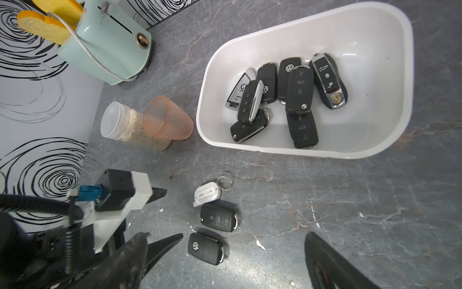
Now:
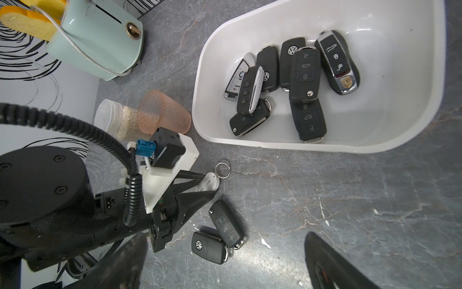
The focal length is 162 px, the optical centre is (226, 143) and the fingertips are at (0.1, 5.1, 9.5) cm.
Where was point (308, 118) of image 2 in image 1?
[302, 128]
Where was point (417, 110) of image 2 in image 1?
[393, 124]
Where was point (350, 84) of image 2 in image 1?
[339, 100]
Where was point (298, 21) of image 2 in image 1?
[295, 43]
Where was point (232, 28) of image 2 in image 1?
[236, 45]
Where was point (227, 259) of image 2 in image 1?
[222, 260]
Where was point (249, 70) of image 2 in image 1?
[250, 83]
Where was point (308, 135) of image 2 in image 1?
[302, 143]
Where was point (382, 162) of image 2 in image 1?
[366, 170]
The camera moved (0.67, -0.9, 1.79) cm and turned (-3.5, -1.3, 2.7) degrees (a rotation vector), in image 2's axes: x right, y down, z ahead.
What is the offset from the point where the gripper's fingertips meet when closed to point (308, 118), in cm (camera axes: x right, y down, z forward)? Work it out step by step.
Same point in image 1: (302, 128)
Lens distortion: small
Corrected for the turn = (302, 128) rotated by (3.5, 1.3, -2.7) degrees = (306, 114)
Parallax in y = 114 - 118 = -4 px, too small to triangulate
Estimated depth: about 20.1 cm
Right of the camera: about 10.2 cm
Down from the camera: about -2.9 cm
From the fingertips = (right, down, depth) - fingertips = (10.2, -2.9, 20.1) - (0.1, 5.1, 9.5) = (10.1, -8.0, 10.6) cm
Between the fingers? no
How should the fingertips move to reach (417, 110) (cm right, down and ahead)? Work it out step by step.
Same point in image 1: (393, 124)
Lens distortion: small
Corrected for the turn = (393, 124) rotated by (3.5, 1.3, -2.7) degrees = (401, 105)
Parallax in x = 401 - 417 = -16 px
Pixels from centre = 401 - 226 = 175 px
Depth = (focal length * move right - pixels from centre * move ahead) / parallax = (162 * 0.67 - 175 * 1.79) / (-16) = (108.54 - 313.25) / (-16) = -204.71 / (-16) = 12.8 cm
Right of the camera: about 15.2 cm
Down from the camera: about -2.5 cm
From the fingertips = (right, down, depth) - fingertips = (15.2, -2.5, 12.8) - (0.1, 5.1, 9.5) = (15.1, -7.6, 3.3) cm
Between the fingers? no
